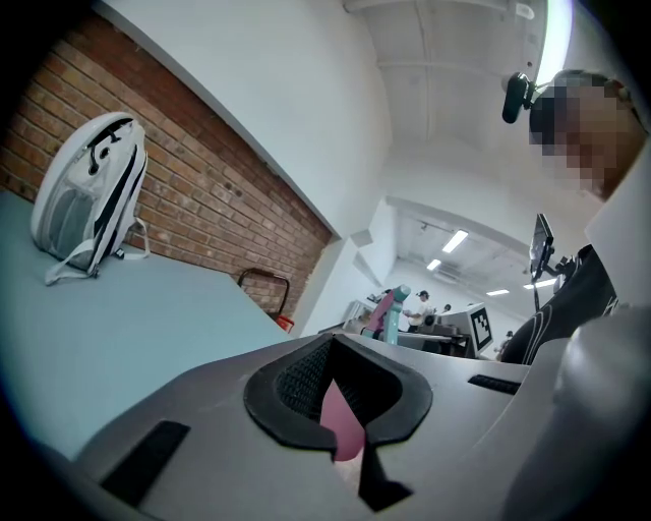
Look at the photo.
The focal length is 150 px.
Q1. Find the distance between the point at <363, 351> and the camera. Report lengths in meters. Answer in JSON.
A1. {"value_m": 0.08}

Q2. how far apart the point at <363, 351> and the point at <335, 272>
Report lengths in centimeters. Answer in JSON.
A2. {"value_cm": 157}

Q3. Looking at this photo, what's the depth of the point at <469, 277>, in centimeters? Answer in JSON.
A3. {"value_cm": 467}

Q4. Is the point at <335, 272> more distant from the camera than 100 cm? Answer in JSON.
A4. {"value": true}

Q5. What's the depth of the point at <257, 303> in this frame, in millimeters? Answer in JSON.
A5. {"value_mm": 1128}

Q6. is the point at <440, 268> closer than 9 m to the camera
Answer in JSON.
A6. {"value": true}

